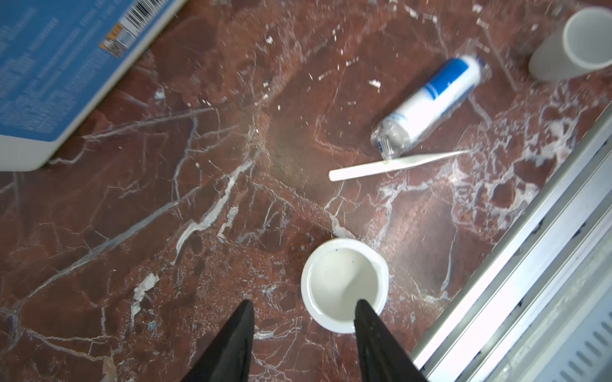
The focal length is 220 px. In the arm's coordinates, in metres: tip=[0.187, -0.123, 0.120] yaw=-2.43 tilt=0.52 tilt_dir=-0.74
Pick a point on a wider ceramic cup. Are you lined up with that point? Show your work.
Wider ceramic cup: at (344, 284)
Spot straight below the gripper: (309, 262)
Gap right in the image ~ 0.032 m
Gap up in the image ~ -0.027 m
Image right, in the arm's axes = (cos(yaw), sin(yaw)) = (cos(-2.43), sin(-2.43)) = (-0.757, -0.653)
Image up, in the arm's axes = (-sin(yaw), cos(yaw)) = (0.653, -0.757)
Move = gap right * image right + gap up * image up = 0.032 * (-0.757, -0.653) + (-0.027) * (0.653, -0.757) = (-0.042, 0.000) m
New position = tip + move = (0.187, -0.123) + (-0.042, 0.000) = (0.145, -0.123) m
Distance to move = sqrt((-0.042)**2 + 0.000**2) = 0.042 m
Lined up (within 0.02 m)? 0.042 >= 0.02, so no
